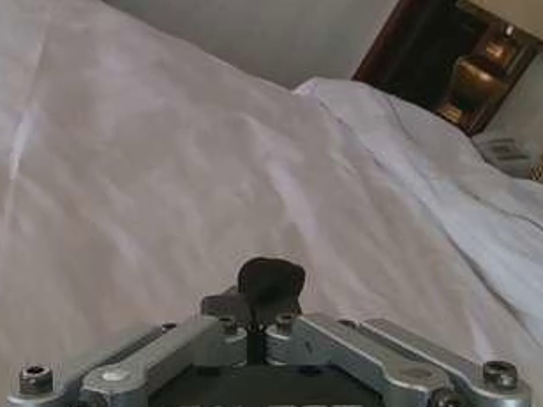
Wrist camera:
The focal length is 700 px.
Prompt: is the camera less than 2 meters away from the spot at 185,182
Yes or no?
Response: yes

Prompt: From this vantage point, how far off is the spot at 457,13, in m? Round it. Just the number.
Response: 3.58

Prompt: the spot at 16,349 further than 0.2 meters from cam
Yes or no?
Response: yes

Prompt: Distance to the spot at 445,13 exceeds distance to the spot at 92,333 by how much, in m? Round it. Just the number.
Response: 3.07

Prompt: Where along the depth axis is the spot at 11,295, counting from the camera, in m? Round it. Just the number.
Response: 0.50

